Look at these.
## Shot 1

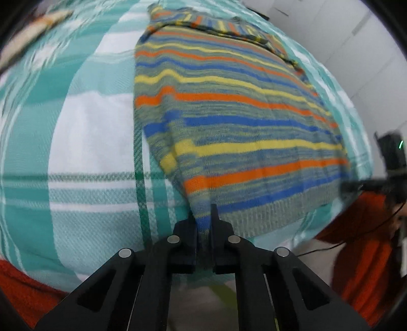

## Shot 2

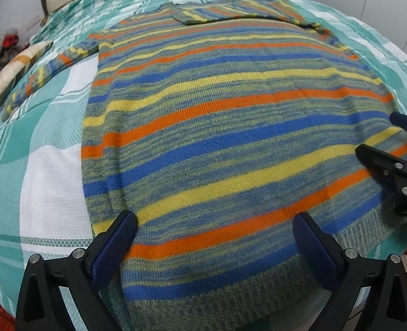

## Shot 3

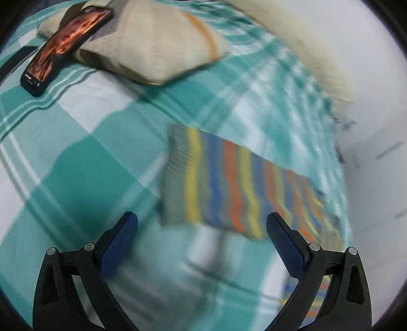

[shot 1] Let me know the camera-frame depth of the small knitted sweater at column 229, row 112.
14.0 centimetres.

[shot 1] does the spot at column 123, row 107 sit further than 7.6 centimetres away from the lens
Yes.

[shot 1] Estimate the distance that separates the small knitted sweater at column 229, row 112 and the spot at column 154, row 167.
8.5 centimetres.

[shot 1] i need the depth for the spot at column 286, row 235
14.2 centimetres.

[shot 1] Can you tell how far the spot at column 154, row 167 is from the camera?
11.1 centimetres.

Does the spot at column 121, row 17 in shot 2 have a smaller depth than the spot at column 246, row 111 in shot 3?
No.

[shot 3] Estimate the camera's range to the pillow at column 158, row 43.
12.8 centimetres.

